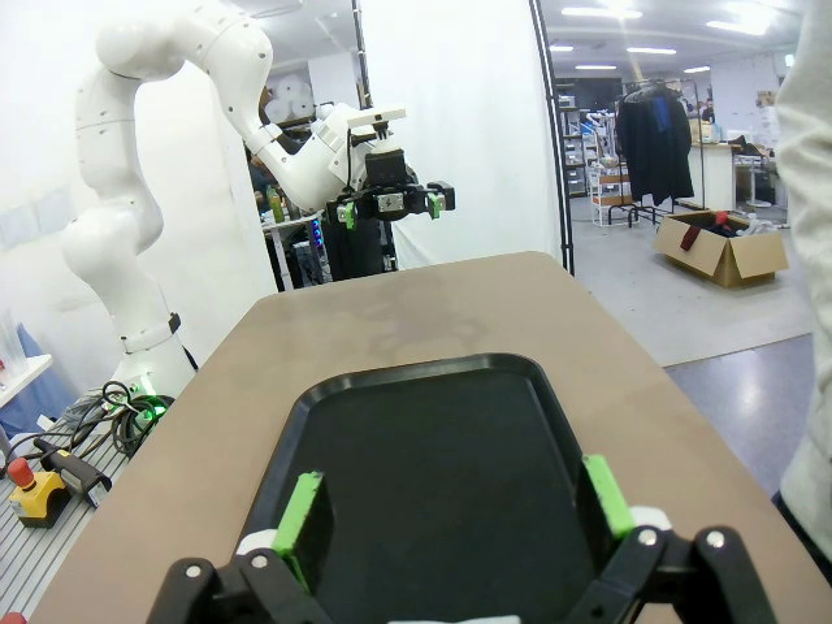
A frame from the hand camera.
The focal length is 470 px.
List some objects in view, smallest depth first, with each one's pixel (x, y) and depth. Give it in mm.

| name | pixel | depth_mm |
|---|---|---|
| black tray | [451, 484] | 356 |
| cardboard box | [755, 259] | 2540 |
| black jacket | [653, 130] | 3601 |
| white rolling cart | [609, 187] | 4444 |

